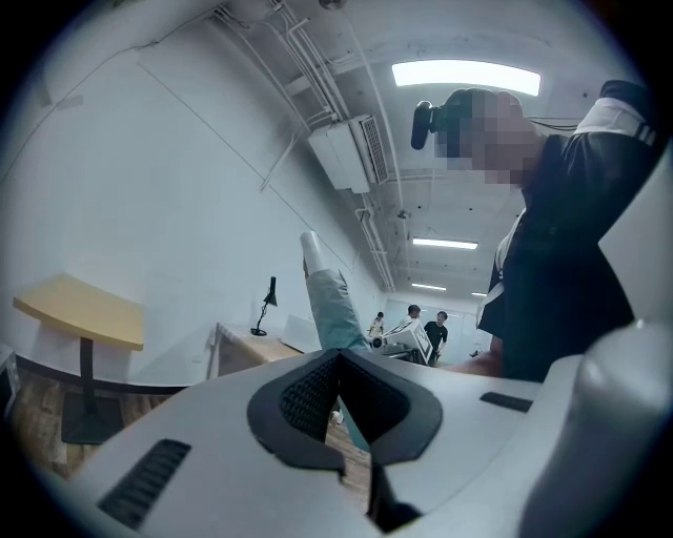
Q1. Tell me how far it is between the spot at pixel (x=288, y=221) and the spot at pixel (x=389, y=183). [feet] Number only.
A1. 6.9

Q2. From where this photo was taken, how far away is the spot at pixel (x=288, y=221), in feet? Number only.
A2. 5.9

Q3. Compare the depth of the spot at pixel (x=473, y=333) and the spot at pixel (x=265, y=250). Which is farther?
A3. spot at pixel (x=473, y=333)

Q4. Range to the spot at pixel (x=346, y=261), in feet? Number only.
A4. 10.8

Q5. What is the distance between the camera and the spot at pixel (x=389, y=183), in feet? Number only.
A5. 8.9

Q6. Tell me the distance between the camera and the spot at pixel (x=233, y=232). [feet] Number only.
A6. 4.1

